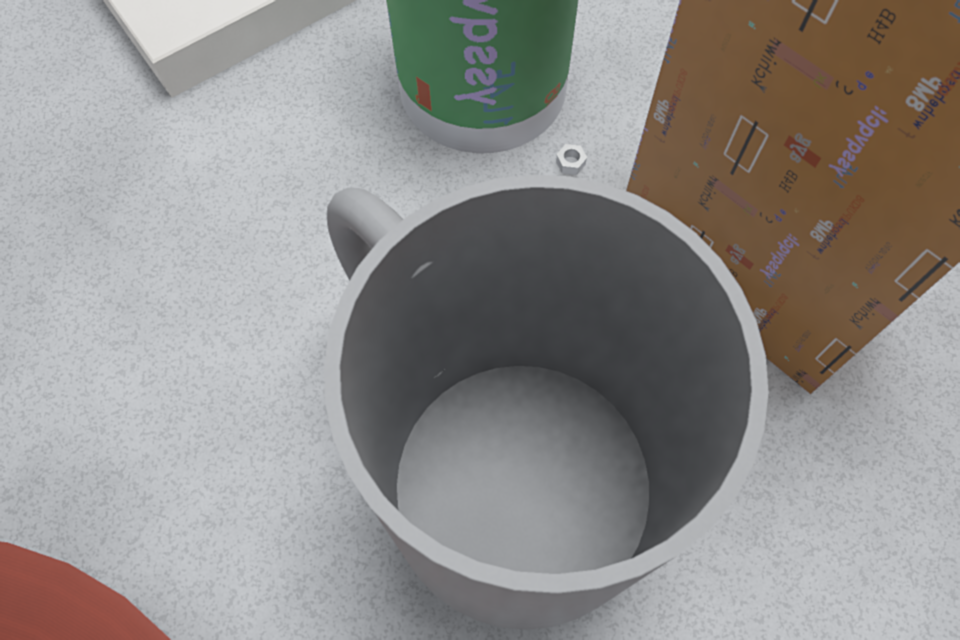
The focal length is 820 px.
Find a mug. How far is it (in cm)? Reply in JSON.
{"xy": [539, 389], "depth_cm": 26.4}
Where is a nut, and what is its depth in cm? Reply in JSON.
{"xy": [574, 153], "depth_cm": 30.2}
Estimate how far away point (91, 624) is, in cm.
22.6
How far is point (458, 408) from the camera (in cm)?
26.1
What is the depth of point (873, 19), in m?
0.157
